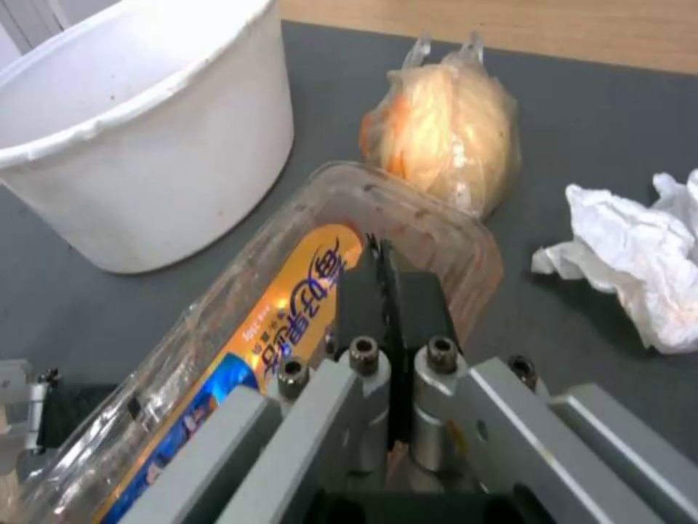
1. How far off is pixel [508, 236] from the knotted bag seen at [444, 132]? Report lengths in centimeters.
Approximately 5.7 cm.
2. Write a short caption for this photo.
Robot gripper over discarded packaging
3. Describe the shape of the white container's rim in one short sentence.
The rim is round and curved.
4. In terms of distance to the camera, which is greater: pixel [470, 434] or pixel [380, 220]?
Probably pixel [380, 220].
5. Depth of the knotted bag seen at [444, 132] from the viewer? Report lengths in centimeters.
I'd estimate 18.6 cm.
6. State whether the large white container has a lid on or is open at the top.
Open at the top
